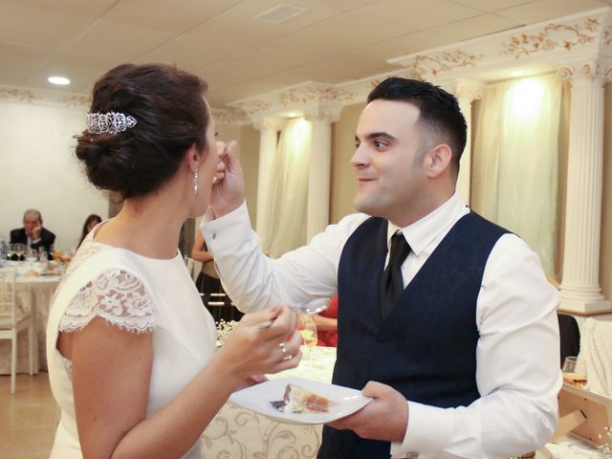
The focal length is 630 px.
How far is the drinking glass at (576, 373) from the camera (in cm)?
231.2
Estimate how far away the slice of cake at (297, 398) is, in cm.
133.3
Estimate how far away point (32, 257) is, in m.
7.125
